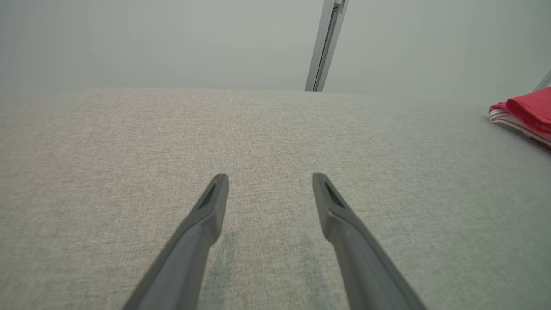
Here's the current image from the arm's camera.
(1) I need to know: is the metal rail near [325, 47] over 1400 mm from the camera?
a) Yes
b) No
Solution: b)
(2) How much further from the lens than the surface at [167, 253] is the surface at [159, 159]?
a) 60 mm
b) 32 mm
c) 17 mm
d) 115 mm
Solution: d)
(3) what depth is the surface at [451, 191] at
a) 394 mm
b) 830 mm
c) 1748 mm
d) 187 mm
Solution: d)
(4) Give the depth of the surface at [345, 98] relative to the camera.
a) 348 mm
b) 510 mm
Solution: a)
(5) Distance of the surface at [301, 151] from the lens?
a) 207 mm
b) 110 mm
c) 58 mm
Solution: a)
